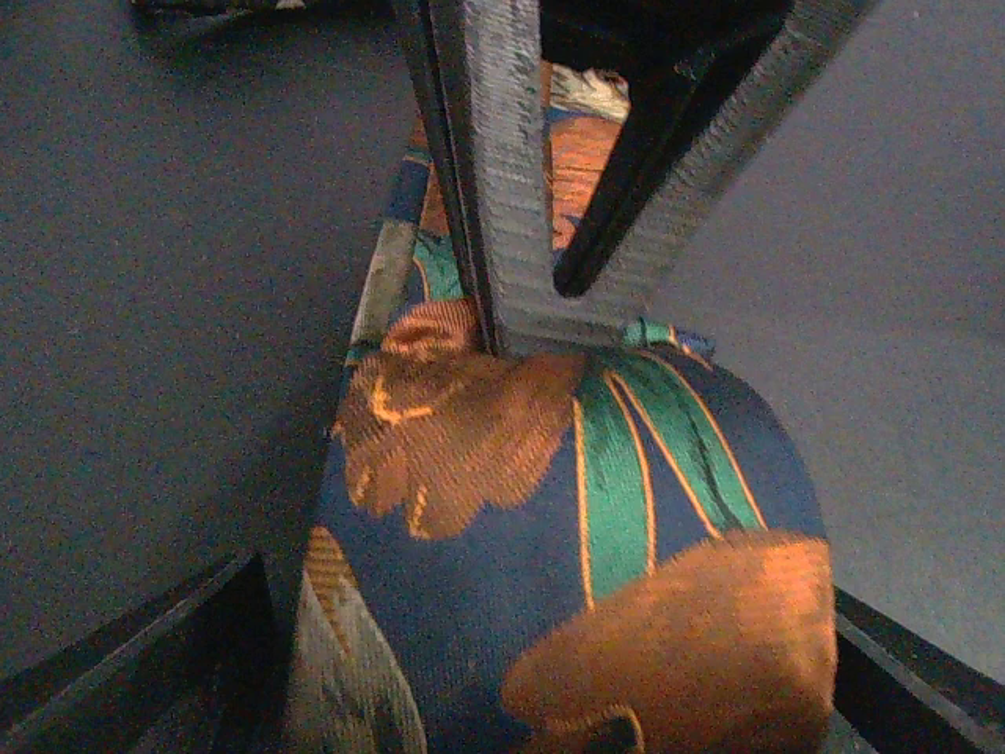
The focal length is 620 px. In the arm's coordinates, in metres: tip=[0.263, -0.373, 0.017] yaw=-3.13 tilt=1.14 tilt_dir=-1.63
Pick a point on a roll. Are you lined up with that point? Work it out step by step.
Roll: at (599, 536)
Spot straight below the gripper: (507, 594)
Gap right in the image ≈ 0.005 m
Gap up in the image ≈ -0.006 m (measured in the arm's xy plane; from this camera angle, the point appears above the landing spot)
Image right, in the arm's axes = (cos(yaw), sin(yaw)) = (cos(-3.13), sin(-3.13)) = (-1.000, -0.012)
Image up, in the arm's axes = (-sin(yaw), cos(yaw)) = (0.012, -1.000)
Move = gap right · image right + gap up · image up = 0.005 · (-1.000, -0.012) + (-0.006) · (0.012, -1.000) = (-0.005, 0.006) m
New position = tip + move = (0.263, -0.373) + (-0.005, 0.006) = (0.258, -0.367) m
Distance to move = √((-0.005)² + 0.006²) = 0.008 m
Lined up (within 0.02 m)? 0.008 < 0.02, so yes
